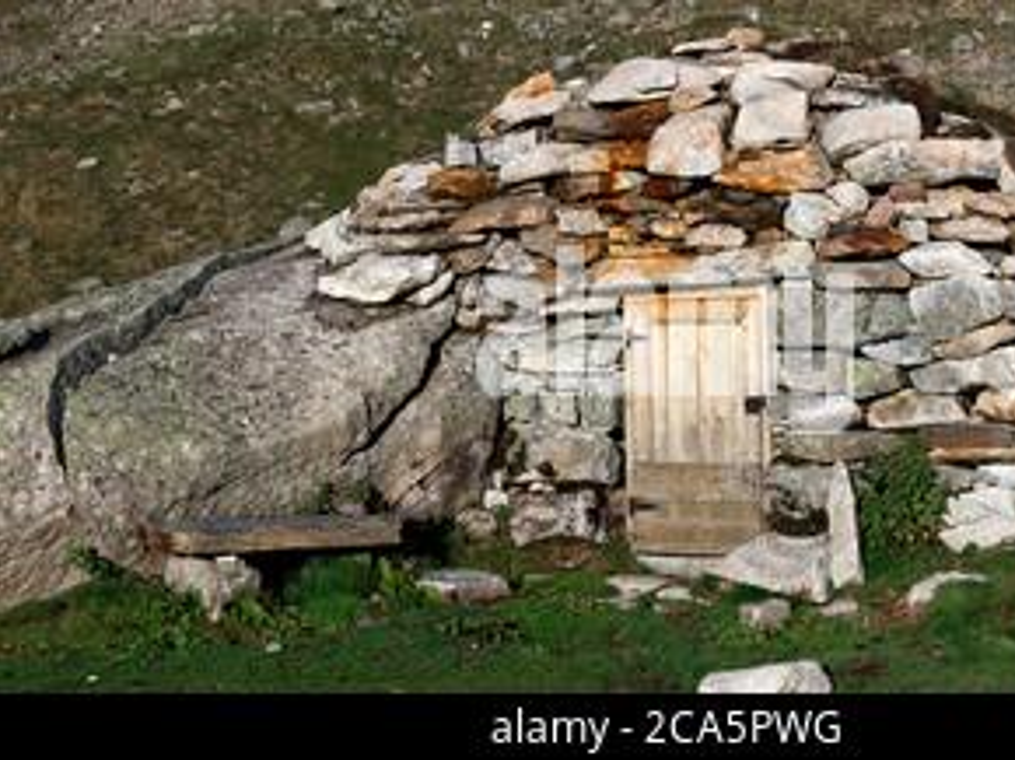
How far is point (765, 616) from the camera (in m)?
13.875
